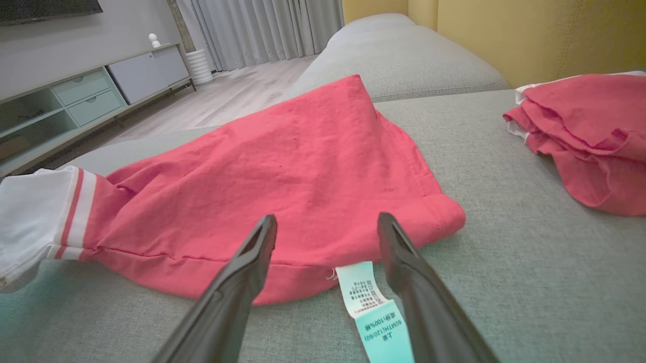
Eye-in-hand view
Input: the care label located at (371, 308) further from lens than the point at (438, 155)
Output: No.
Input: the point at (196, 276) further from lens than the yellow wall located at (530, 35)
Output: No.
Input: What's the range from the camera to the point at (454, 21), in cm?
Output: The camera is 95.7 cm from the point at (454, 21).
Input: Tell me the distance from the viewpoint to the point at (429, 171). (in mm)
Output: Roughly 212 mm.
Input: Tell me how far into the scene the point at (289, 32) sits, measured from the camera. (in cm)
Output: The point at (289, 32) sits about 320.7 cm away.
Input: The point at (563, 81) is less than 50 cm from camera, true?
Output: Yes.
